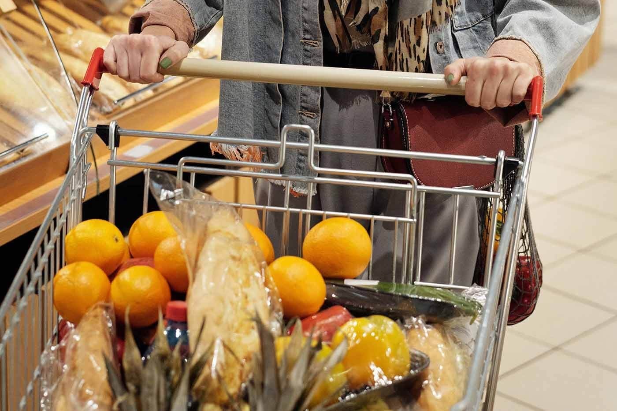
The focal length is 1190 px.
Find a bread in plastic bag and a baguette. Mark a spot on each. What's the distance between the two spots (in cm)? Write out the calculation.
Bread in plastic bag: pixel (219, 286), depth ≈ 131.1 cm
Baguette: pixel (87, 364), depth ≈ 128.1 cm
Gap across the image ≈ 16.2 cm
Depth gap = 131.1 - 128.1 = 3.0 cm
Distance = √(gap across the image² + depth gap²) = √(16.2² + 3.0²) = 16.5 cm
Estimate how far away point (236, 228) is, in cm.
140.9
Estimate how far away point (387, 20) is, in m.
1.685
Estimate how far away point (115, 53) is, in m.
1.583
